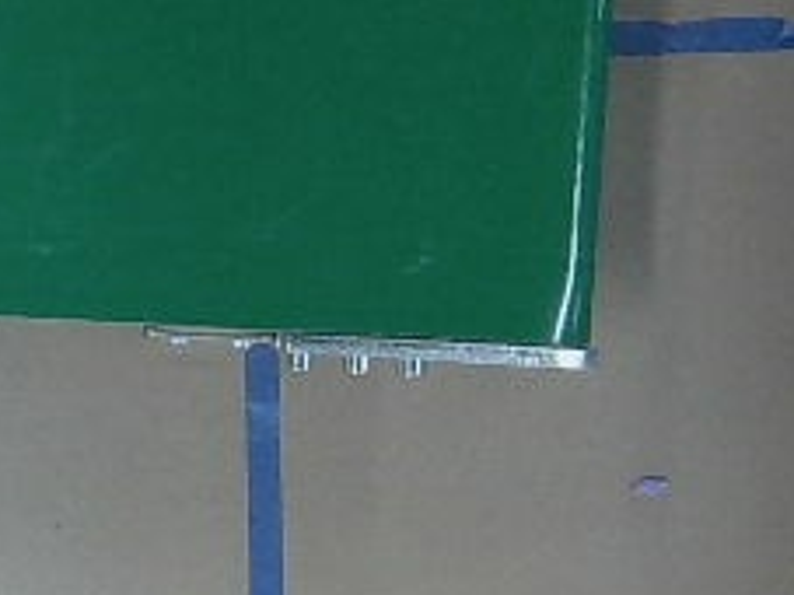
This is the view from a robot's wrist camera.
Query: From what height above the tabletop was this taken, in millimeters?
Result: 480
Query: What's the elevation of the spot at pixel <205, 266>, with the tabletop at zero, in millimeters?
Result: 77
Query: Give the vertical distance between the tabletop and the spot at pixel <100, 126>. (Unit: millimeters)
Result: 75
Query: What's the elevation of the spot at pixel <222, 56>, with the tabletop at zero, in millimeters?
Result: 74
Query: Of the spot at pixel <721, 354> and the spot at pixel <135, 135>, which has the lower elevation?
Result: spot at pixel <721, 354>
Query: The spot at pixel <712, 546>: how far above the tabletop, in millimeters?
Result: 0
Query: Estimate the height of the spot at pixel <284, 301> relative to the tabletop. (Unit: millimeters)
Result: 77
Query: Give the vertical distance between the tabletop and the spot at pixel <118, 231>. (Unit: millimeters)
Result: 76
